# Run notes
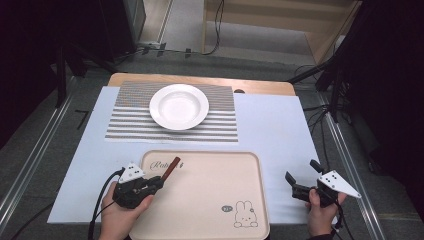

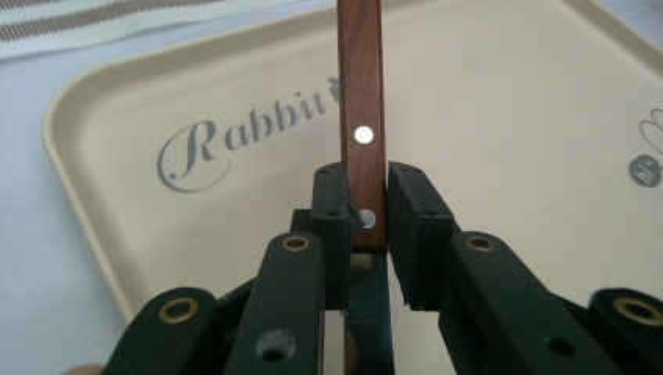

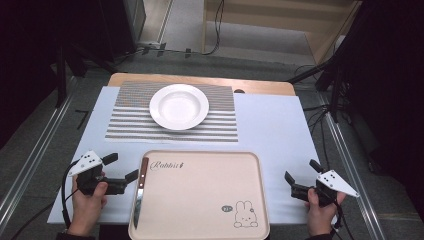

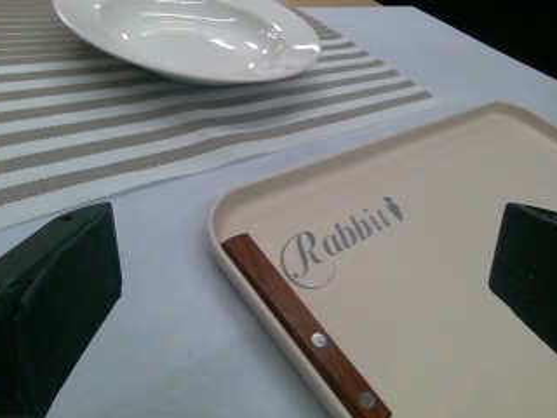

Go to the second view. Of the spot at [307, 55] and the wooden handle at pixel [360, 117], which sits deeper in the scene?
the spot at [307, 55]

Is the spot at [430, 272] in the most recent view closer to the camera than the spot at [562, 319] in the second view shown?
nope

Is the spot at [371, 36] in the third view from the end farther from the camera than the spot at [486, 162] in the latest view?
nope

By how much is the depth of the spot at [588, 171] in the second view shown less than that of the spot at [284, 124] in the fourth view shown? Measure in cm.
8.7 cm

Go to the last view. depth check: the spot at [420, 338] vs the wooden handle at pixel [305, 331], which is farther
the spot at [420, 338]

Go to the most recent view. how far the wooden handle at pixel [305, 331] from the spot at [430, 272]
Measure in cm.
9.8 cm

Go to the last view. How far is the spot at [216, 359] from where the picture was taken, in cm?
15.1 cm

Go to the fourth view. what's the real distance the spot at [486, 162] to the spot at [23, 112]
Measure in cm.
34.4 cm

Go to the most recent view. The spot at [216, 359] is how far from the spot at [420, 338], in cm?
9.8 cm

